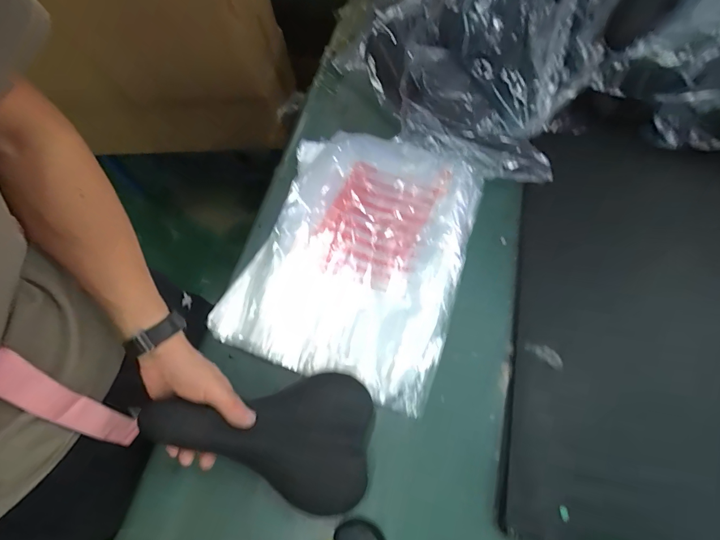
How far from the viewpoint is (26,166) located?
12.74 inches

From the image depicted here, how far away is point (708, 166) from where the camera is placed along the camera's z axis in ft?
2.032

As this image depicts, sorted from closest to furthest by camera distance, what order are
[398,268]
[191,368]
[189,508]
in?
1. [191,368]
2. [189,508]
3. [398,268]

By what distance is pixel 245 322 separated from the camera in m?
0.575

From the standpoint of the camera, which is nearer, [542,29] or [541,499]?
[541,499]

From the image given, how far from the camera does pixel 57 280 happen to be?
377mm

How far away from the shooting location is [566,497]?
0.436m

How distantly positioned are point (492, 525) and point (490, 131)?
0.582m

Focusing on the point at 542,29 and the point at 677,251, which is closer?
the point at 677,251

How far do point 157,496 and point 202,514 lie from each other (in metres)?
0.062

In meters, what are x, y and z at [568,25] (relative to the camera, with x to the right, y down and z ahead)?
(0.313, -0.368, 0.569)

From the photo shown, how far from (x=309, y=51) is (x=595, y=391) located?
47.30 inches

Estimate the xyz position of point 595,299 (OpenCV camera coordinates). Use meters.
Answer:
(0.396, 0.050, 0.636)

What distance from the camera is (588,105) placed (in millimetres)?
646

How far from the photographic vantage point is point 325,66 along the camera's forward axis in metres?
0.848

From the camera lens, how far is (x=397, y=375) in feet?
1.702

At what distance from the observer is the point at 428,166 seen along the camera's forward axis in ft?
2.190

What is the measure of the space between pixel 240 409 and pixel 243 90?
2.935 ft

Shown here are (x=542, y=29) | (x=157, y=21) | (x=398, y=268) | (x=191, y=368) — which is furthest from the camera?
(x=157, y=21)

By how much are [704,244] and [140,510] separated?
0.890 metres

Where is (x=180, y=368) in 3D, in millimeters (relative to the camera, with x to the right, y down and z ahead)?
(-195, 107, 412)

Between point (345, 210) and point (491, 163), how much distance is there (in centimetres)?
25.6

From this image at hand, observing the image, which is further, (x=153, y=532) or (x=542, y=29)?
(x=542, y=29)
